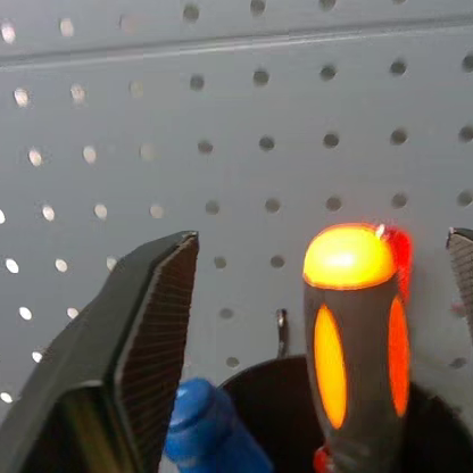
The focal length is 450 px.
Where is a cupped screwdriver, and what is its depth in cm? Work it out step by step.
Location: (354, 320)
Endpoints: (306, 347), (408, 347)
Apparent size = 408 − 306 = 102 px
Real size ≈ 2.7 cm
Distance from the camera = focal length × real size / apparent size = 450 × 2.7 / 102 = 11.9 cm
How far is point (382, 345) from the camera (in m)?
0.113
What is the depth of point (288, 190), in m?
0.180
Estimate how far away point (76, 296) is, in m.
0.207
